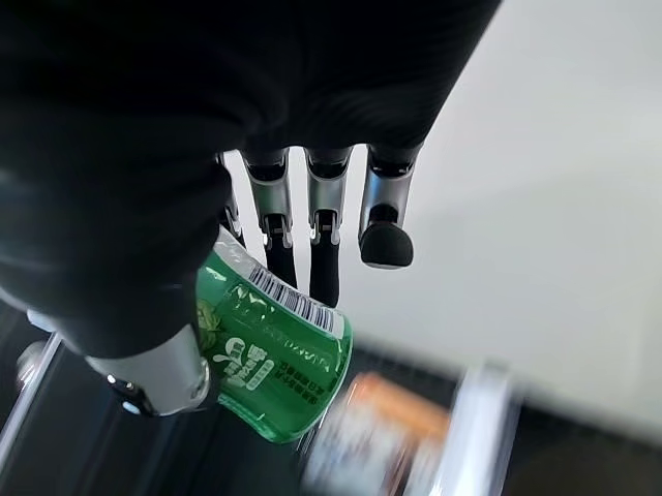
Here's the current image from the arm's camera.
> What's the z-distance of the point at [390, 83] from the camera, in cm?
6.2 centimetres
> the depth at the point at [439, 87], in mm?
67 millimetres
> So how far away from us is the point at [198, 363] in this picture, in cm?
8.4 centimetres
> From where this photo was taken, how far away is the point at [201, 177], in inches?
2.5 inches
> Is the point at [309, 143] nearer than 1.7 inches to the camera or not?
No
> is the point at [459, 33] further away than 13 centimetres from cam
No
